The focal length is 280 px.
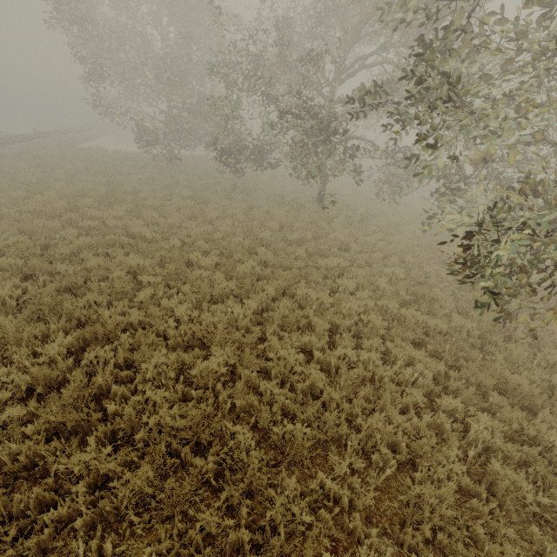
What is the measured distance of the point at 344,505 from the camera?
3.61 m

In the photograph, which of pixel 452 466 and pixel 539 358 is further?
pixel 539 358

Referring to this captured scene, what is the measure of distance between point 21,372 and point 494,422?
8171 mm

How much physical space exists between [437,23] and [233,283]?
493 inches

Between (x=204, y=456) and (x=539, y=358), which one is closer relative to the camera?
(x=204, y=456)

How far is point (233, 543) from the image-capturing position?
3.21 metres

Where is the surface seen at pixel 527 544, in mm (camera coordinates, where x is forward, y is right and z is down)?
(3564, 3191, 3403)

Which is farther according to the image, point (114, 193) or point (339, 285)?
point (114, 193)

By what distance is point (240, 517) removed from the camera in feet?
11.3

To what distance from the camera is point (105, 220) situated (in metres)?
11.6

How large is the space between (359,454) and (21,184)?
19129 mm

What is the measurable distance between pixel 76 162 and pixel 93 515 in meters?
24.2

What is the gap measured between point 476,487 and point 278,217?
1146 cm

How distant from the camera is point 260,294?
749cm

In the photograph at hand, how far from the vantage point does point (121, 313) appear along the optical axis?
6.53 meters

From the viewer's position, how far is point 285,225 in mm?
13164

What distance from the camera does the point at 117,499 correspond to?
137 inches

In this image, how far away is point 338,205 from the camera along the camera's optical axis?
56.9 feet

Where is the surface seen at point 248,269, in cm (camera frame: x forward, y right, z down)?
(876, -94, -29)

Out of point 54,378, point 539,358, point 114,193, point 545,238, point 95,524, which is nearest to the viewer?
point 95,524

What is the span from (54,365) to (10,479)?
1754mm

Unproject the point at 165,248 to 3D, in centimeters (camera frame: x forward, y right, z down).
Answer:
(943, -382, -102)

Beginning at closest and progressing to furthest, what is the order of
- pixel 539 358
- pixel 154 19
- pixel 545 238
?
pixel 545 238
pixel 539 358
pixel 154 19
